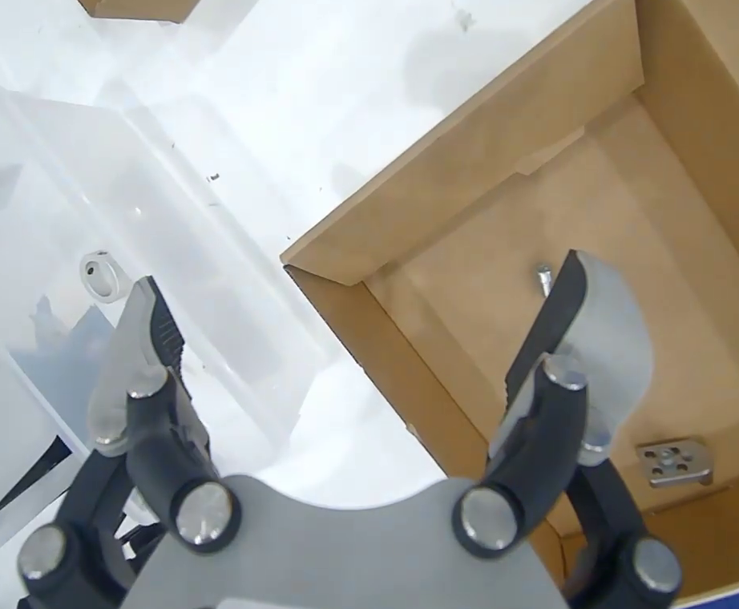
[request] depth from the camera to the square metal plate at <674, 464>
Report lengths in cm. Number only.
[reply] 26.6
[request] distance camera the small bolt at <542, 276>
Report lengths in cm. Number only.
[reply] 24.9
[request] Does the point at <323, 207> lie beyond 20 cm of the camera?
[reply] yes
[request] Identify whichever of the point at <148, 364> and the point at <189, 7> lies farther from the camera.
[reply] point at <189, 7>
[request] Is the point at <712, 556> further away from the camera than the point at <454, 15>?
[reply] yes
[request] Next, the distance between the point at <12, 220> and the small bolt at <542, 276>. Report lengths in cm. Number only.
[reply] 45.2
